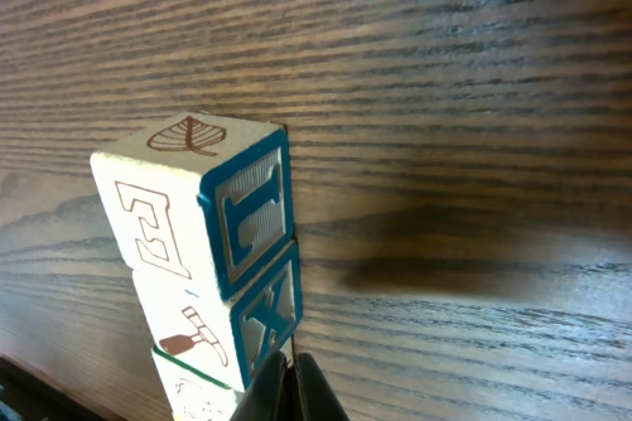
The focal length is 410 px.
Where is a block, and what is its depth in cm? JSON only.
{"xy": [192, 178], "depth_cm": 7.4}
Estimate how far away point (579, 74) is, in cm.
6.2
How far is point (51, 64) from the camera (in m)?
0.13
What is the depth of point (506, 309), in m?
0.09
